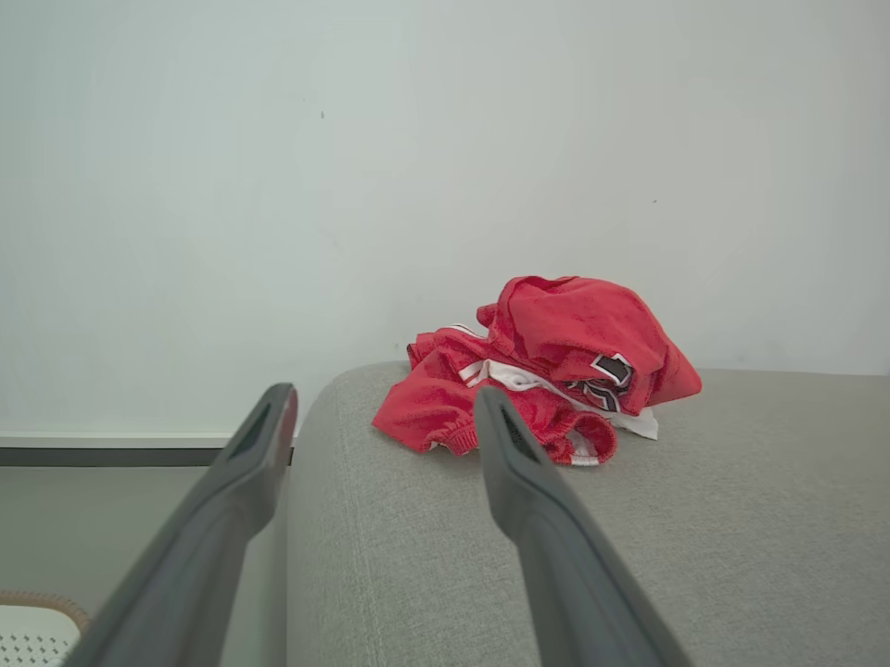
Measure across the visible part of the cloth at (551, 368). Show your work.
True size: about 26.4 cm
Opposite edges: (408, 355), (700, 383)
Size in pixels = sqrt((700 - 408)^2 + (383 - 355)^2) = 293 px
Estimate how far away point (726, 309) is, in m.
0.872
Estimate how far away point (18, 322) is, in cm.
65.4
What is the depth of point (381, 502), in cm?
33.2
